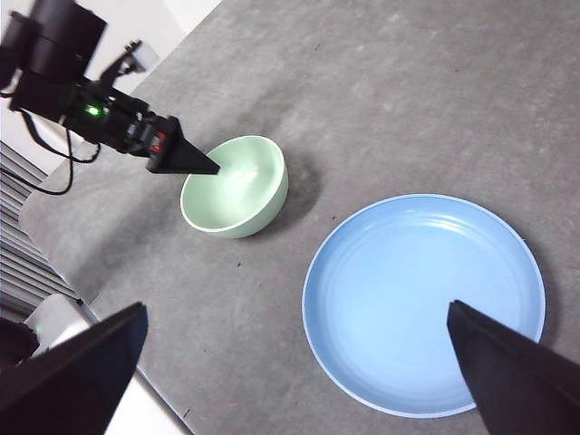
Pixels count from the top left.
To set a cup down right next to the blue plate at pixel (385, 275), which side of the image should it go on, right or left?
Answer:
right
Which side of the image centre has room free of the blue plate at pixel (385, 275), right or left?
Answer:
left
